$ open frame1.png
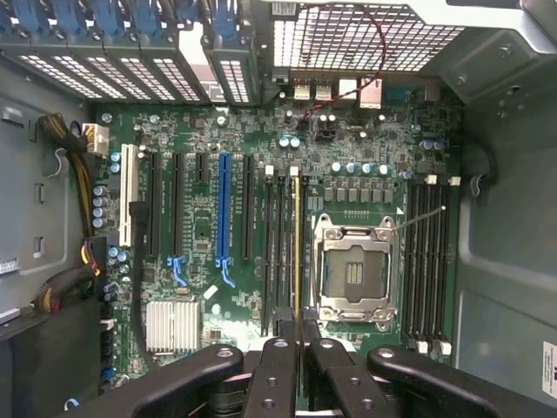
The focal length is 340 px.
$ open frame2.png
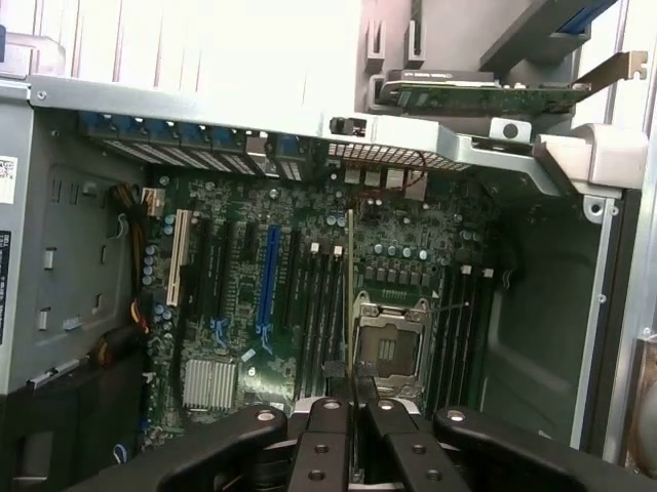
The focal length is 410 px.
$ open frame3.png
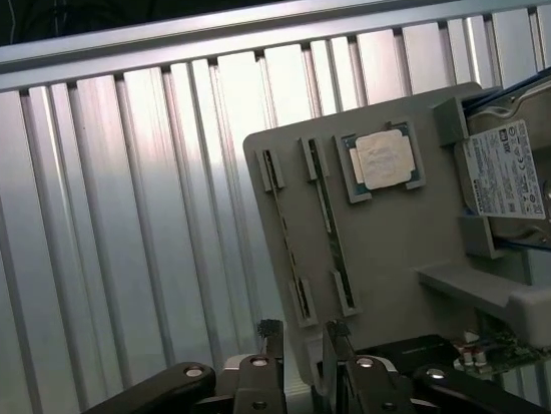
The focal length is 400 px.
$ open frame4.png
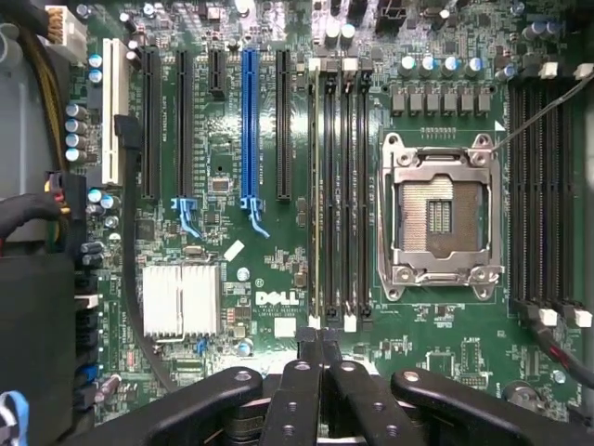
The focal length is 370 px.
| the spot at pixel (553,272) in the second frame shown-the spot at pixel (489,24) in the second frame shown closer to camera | the spot at pixel (553,272) in the second frame shown |
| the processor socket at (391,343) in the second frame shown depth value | 15 inches |
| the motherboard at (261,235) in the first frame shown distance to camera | 12 inches |
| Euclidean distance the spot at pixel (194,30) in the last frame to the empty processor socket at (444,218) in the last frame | 8 inches |
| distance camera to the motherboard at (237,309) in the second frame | 15 inches |
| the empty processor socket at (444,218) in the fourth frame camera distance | 9 inches |
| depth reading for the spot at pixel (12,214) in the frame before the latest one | 13 inches |
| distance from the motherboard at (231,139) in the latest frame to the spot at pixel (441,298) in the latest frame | 6 inches |
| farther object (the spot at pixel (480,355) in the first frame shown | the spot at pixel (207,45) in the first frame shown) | the spot at pixel (480,355) in the first frame shown |
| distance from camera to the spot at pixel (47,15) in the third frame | 47 inches |
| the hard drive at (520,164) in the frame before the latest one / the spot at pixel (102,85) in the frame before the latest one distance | 13 inches |
